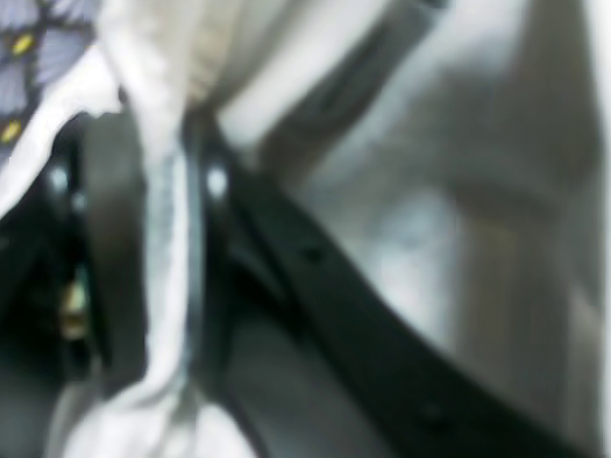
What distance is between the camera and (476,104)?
151 millimetres

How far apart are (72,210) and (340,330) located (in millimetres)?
42

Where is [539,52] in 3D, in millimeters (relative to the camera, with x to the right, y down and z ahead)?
(49, -38, 150)

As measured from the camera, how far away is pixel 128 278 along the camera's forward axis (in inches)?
3.71

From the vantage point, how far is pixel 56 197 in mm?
89

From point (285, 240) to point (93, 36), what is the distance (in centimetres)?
11.9

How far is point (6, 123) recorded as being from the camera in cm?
16.9

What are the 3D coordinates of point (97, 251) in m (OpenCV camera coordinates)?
(-0.030, 0.003, 0.090)

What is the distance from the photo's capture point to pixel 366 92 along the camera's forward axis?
0.15 meters

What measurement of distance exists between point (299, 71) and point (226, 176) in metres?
0.05

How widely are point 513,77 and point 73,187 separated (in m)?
0.10

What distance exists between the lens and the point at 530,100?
15.1cm

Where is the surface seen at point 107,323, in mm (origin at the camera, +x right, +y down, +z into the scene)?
(-30, 15, 94)

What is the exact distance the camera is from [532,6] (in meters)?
0.15

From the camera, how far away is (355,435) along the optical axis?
6.4 centimetres

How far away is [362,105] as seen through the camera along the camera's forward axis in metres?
0.15
